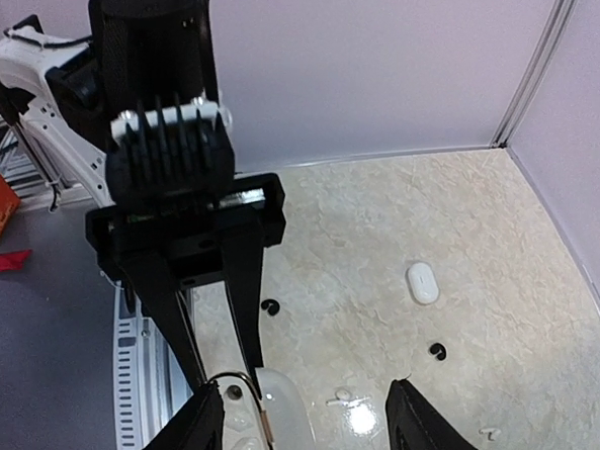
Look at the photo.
Input: How far is point (567, 299) from where the picture was taken? Give it in cm. Number only.
Output: 49
Input: which one closer to camera, point (14, 101) or point (48, 185)?
Output: point (14, 101)
Input: Find the distance between point (467, 148) and the camera. Give it in cm. Number only.
Output: 76
Input: Give me the depth of point (354, 136). Give it in cm. Number only.
Output: 68
Input: Let me know the depth of point (461, 47). Give it in cm. Number only.
Output: 53
Input: Estimate the distance from the camera to point (421, 38). Give it in cm. Number only.
Output: 51
